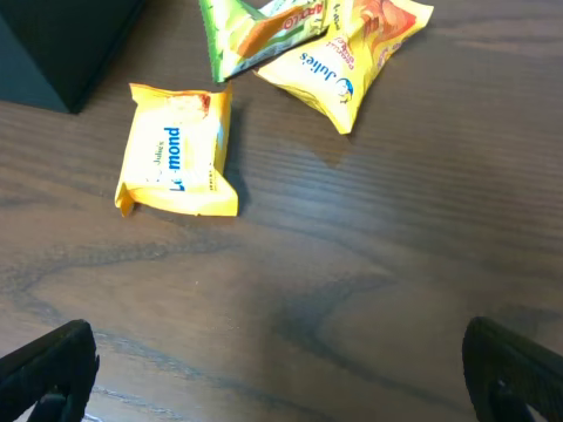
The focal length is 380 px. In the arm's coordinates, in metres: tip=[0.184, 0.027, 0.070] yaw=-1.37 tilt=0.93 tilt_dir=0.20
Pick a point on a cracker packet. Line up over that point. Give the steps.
Cracker packet: at (251, 33)
Spot straight below the gripper: (273, 377)
Gap right in the picture ≈ -0.015 m
Gap up in the picture ≈ 0.187 m
Picture right, in the arm's axes = (cos(yaw), sin(yaw)) = (cos(-1.37), sin(-1.37)) = (0.199, -0.980)
Picture up, in the arm's axes = (-sin(yaw), cos(yaw)) = (0.980, 0.199)
Move = gap right * picture right + gap up * picture up = -0.015 * (0.199, -0.980) + 0.187 * (0.980, 0.199) = (0.180, 0.052) m
Target = tip + move = (0.184, 0.027) + (0.180, 0.052) = (0.364, 0.079) m
Distance to move = sqrt(0.180^2 + 0.052^2) = 0.187 m
Already lined up (within 0.02 m)? 0.187 >= 0.02, so no
